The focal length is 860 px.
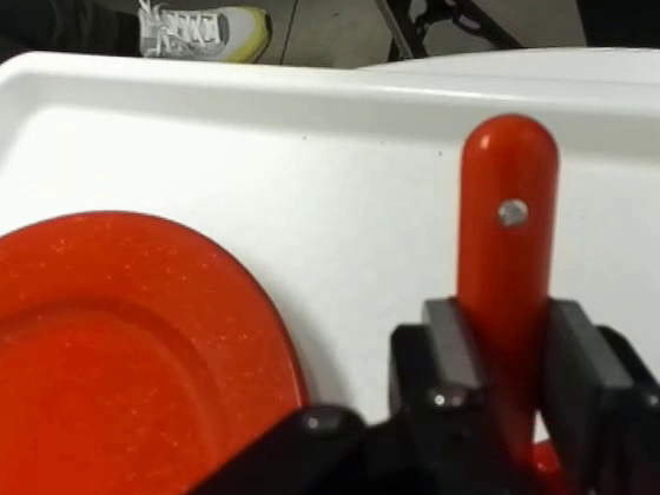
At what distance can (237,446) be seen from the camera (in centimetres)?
29.5

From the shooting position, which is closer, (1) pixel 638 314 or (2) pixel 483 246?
(2) pixel 483 246

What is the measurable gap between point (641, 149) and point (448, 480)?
8.74 inches

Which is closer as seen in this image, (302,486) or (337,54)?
(302,486)

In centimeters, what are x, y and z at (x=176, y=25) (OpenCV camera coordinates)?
(-22.6, -32.6, 127.9)

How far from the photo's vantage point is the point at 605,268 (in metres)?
0.291

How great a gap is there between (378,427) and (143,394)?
0.225 meters

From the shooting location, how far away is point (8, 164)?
439mm

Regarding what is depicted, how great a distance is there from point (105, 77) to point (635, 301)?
0.261 meters

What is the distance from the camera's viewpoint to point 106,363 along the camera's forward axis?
0.346 m

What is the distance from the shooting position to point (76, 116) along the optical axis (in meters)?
0.437

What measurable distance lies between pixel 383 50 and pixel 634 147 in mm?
1176

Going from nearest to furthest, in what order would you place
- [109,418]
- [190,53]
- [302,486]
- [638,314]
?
[302,486]
[638,314]
[109,418]
[190,53]

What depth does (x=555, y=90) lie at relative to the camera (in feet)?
0.990

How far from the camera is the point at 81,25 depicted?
1222 mm

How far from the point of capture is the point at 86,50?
1240 millimetres

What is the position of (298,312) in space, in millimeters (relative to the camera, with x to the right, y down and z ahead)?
(-12, 25, 332)

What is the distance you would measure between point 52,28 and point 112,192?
0.867m

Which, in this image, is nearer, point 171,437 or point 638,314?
point 638,314

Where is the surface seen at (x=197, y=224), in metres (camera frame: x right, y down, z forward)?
(-0.057, -0.010, 0.374)

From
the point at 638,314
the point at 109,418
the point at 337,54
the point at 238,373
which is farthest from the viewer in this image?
the point at 337,54

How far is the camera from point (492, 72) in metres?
0.352

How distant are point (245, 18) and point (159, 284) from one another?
1041 millimetres
